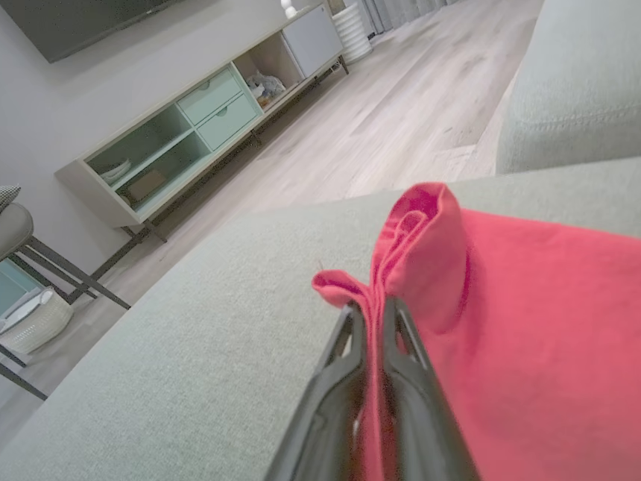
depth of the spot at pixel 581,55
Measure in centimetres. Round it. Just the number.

42

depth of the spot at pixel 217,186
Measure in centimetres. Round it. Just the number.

225

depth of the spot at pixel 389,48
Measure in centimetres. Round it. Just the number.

286

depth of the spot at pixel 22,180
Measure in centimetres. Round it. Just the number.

185

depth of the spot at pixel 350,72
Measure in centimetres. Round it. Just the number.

286

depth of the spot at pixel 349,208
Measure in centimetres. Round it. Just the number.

38

